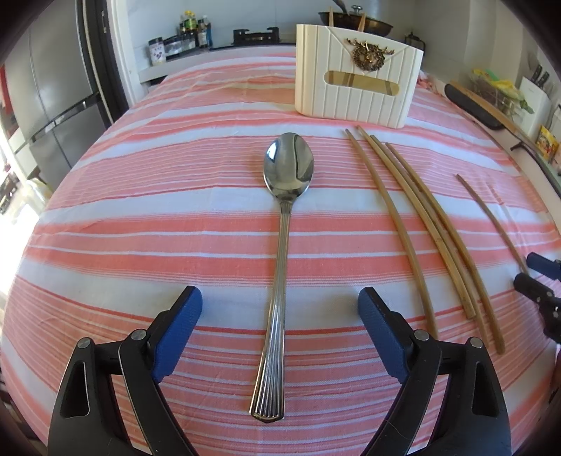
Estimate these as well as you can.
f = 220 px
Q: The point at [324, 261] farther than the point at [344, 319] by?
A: About 0.021 m
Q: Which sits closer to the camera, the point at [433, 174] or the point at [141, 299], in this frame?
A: The point at [141, 299]
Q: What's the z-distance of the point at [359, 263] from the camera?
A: About 0.125 m
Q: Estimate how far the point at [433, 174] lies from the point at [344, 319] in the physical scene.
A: About 0.187 m
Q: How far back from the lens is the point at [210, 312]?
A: About 0.108 m
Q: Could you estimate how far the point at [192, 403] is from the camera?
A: About 0.076 m
